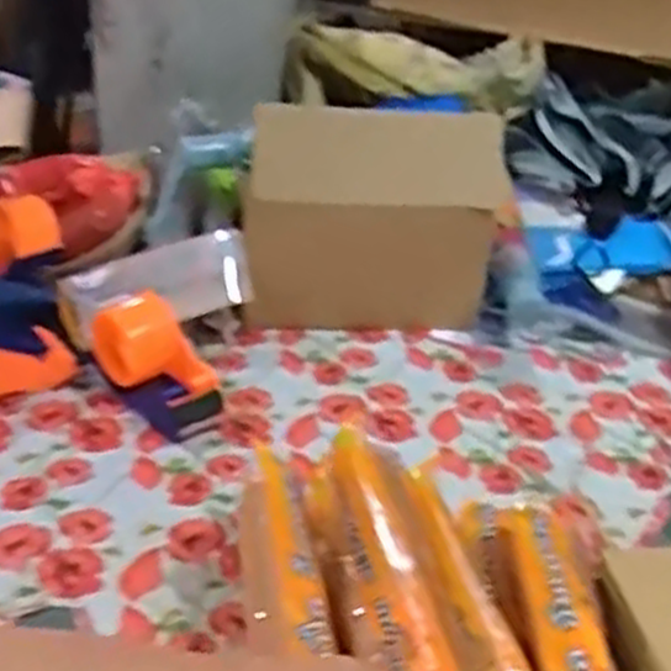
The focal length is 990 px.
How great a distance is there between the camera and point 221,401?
0.902 m

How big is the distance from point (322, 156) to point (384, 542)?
543 millimetres

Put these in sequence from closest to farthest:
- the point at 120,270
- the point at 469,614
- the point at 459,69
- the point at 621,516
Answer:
the point at 469,614
the point at 621,516
the point at 120,270
the point at 459,69

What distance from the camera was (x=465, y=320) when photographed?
1.105m

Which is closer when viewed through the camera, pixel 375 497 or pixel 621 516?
pixel 375 497

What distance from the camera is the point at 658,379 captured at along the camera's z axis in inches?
40.89

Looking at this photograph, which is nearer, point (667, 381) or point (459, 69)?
point (667, 381)

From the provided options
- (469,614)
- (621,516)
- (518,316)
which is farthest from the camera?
(518,316)

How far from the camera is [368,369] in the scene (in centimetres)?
100.8

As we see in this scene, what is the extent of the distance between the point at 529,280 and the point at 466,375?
134 millimetres

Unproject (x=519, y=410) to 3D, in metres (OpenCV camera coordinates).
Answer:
(0.178, 0.073, 0.970)

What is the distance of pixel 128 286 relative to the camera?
0.977m

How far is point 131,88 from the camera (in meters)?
1.490

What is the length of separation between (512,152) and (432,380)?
0.424 meters

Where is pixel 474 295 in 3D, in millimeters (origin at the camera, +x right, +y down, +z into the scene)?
(150, -43, 1085)

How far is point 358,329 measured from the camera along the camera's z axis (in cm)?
107.7

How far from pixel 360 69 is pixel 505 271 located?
20.36 inches

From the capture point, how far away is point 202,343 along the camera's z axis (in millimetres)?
1024

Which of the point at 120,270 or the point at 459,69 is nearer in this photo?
the point at 120,270

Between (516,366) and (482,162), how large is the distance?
22.8cm

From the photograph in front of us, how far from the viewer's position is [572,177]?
49.58 inches

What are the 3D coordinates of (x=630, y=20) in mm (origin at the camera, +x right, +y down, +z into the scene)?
(505, -540, 1740)

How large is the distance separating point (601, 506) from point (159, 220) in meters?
0.526
